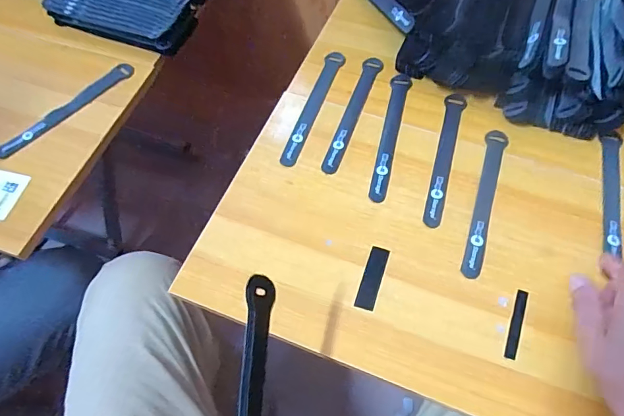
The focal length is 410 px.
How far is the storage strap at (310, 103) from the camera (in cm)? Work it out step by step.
Endpoints: (339, 52), (283, 165)
True size ≈ 16.4 cm
Apparent size = √((339 - 283)² + (165 - 52)²) = 126 px
Distance = focal length · true size / apparent size = 410 · 16.4 / 126 = 53.4 cm
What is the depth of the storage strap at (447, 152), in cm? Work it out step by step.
Endpoints: (456, 94), (432, 228)
True size ≈ 16.4 cm
Apparent size = √((456 - 432)² + (228 - 94)²) = 136 px
Distance = focal length · true size / apparent size = 410 · 16.4 / 136 = 49.4 cm
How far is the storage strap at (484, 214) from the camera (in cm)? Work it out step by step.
Endpoints: (497, 131), (470, 279)
True size ≈ 17.0 cm
Apparent size = √((497 - 470)² + (279 - 131)²) = 150 px
Distance = focal length · true size / apparent size = 410 · 17.0 / 150 = 46.5 cm
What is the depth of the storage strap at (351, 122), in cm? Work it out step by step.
Endpoints: (375, 58), (325, 173)
True size ≈ 16.0 cm
Apparent size = √((375 - 325)² + (173 - 58)²) = 125 px
Distance = focal length · true size / apparent size = 410 · 16.0 / 125 = 52.5 cm
